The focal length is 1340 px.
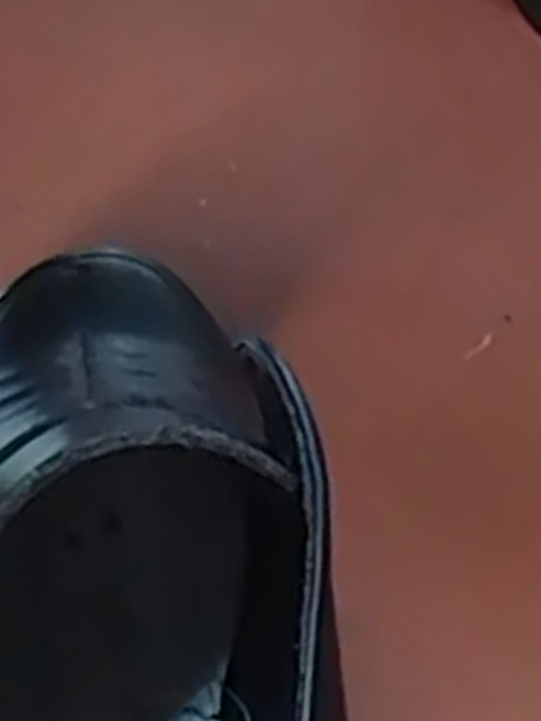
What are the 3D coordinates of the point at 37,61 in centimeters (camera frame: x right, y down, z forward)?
(-14.5, -18.4, 86.1)

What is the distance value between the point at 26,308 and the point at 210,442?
0.478 feet

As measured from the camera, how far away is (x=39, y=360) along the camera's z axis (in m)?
0.311

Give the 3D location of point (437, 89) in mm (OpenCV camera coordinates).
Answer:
(68, -109, 565)

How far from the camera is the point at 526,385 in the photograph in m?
0.408

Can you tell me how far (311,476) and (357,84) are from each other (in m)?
0.379

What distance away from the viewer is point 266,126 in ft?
1.808

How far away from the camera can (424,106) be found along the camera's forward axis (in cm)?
55.3

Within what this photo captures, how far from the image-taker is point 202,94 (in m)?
0.974

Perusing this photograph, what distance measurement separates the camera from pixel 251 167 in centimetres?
52.5

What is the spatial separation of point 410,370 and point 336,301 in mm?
41

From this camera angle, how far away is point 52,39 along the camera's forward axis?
2.822 feet

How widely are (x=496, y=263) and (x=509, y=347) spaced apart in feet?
0.137

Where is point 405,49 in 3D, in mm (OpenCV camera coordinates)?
(58, -132, 595)

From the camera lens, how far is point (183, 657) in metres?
0.294

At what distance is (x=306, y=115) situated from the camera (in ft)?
1.798

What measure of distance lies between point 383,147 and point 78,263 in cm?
20.0
